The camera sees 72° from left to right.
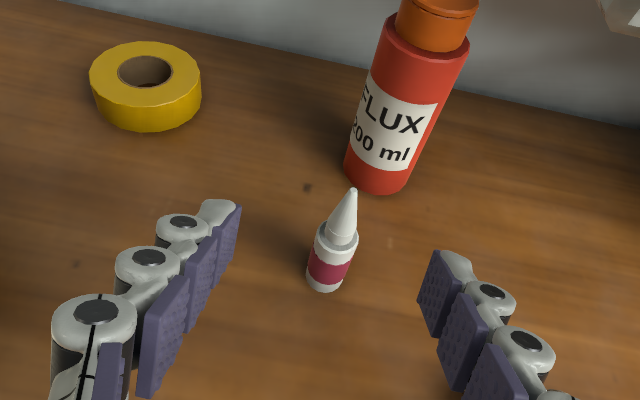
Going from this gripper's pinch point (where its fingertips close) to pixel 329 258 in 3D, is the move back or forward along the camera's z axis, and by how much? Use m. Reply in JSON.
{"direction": "forward", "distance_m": 0.095}

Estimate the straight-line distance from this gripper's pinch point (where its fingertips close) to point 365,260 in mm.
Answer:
152

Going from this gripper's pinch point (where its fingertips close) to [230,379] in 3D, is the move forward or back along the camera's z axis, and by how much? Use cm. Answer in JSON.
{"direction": "forward", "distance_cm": 9.0}

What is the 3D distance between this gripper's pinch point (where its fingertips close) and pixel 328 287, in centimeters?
12.6

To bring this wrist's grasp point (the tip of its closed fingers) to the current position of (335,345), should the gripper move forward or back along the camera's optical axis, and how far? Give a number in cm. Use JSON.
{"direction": "forward", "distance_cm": 11.0}

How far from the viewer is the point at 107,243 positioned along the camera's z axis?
10.81 inches

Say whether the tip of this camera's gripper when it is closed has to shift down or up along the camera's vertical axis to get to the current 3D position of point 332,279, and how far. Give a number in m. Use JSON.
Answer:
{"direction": "down", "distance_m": 0.022}

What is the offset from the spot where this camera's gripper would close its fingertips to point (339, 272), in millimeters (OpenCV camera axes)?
(8, 17, 108)

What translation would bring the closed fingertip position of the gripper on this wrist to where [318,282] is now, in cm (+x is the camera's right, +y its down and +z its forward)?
(-0.5, 2.5, 12.0)

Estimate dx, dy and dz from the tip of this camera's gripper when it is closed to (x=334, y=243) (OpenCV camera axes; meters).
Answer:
(0.004, -0.001, 0.090)

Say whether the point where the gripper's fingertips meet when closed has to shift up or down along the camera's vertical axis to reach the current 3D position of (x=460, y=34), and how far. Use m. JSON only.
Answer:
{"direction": "up", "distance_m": 0.113}

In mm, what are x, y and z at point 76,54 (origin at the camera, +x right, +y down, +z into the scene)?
(-207, -124, 375)

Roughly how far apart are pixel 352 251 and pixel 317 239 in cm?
2.0

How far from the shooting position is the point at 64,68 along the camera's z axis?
1.190 feet

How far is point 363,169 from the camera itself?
31.6cm

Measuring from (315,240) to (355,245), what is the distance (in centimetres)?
2.3

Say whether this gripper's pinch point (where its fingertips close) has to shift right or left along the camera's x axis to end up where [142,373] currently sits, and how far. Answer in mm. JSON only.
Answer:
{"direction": "left", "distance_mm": 42}

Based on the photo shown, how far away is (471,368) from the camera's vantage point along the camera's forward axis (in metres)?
0.12

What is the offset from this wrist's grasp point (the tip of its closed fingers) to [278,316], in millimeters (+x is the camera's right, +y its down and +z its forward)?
(-28, 45, 115)

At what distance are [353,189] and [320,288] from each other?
3.34 inches
